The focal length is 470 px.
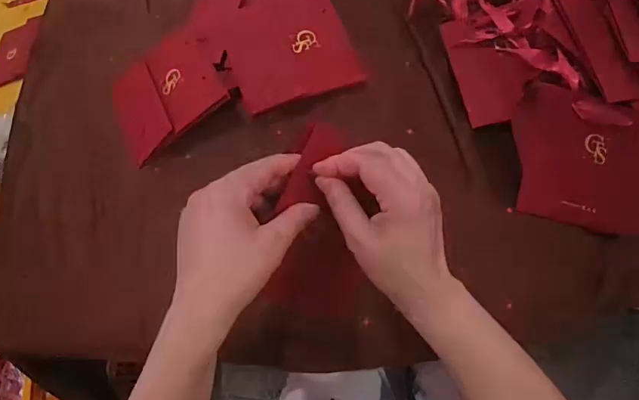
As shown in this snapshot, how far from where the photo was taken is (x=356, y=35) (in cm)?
56.1

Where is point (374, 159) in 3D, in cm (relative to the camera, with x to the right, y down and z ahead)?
(4.0, -3.0, 33.4)

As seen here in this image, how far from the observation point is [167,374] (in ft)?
0.950

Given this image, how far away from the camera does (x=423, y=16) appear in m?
0.566

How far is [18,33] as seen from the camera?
0.699m

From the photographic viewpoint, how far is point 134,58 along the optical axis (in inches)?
22.27

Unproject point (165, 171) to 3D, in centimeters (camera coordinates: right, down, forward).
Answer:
(-17.7, -3.7, 51.9)

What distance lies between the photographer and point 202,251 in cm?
29.2

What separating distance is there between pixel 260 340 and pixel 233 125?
24.1 cm

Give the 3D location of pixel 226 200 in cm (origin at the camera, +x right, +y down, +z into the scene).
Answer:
(-6.0, -0.1, 29.5)

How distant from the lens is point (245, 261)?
296 mm

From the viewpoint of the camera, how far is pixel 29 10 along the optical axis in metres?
0.728

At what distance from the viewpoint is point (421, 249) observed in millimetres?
315
